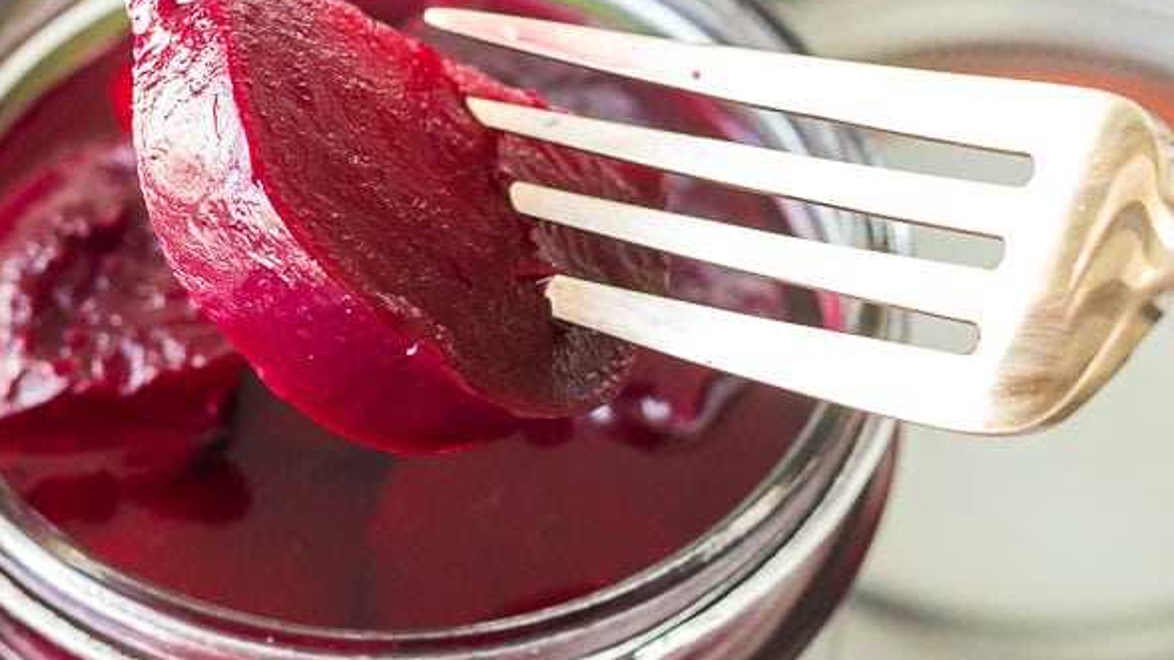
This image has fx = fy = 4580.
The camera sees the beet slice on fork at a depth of 35 cm.
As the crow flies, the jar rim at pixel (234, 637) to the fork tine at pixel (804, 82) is 6 cm.
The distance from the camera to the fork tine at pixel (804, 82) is 35 cm.
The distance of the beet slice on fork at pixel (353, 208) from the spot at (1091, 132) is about 6 cm.
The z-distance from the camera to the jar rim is 36 cm.
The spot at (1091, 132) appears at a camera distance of 33 cm.
